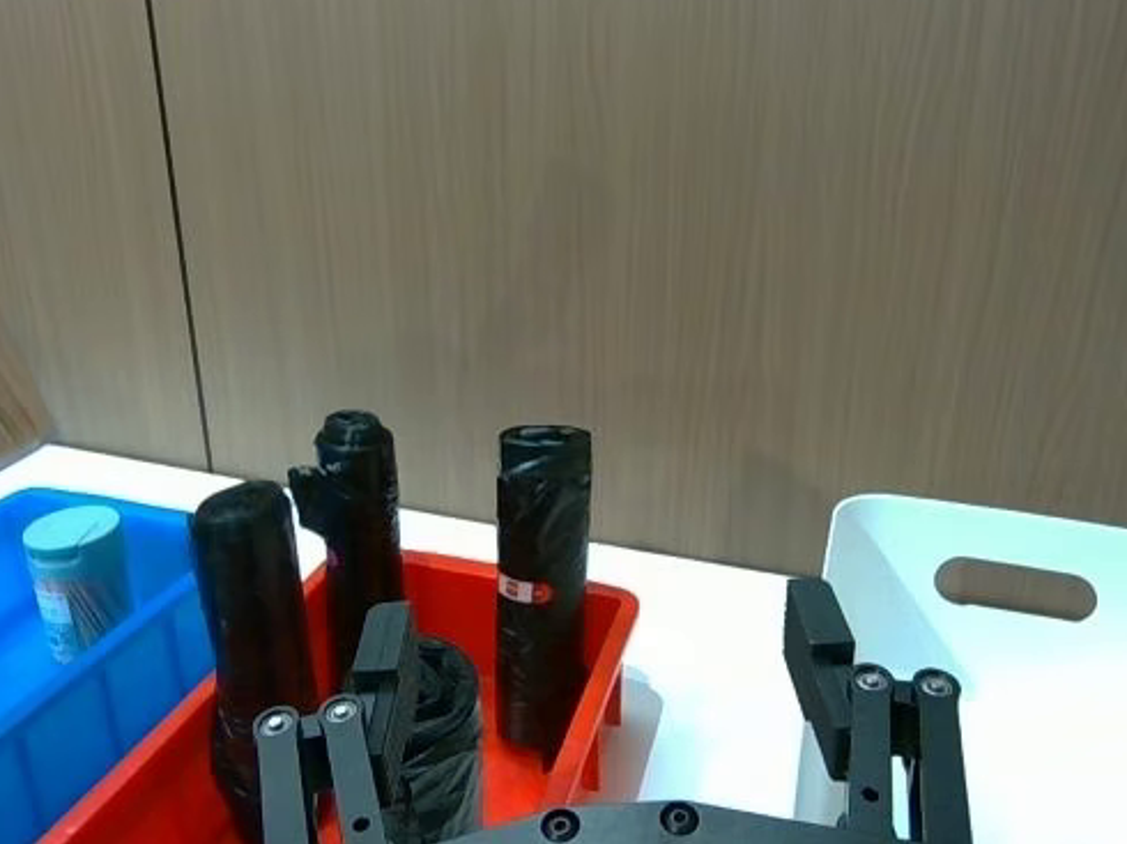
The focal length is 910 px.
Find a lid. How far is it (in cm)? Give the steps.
Pixel: (60, 534)
Endpoints: (24, 533), (116, 533)
Size in the image = 116 - 24 = 92 px
Real size ≈ 5.0 cm
Distance = focal length * real size / size in the image = 910 * 5.0 / 92 = 49.5 cm
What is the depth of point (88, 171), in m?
0.71
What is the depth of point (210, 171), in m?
0.68
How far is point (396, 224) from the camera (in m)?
0.64
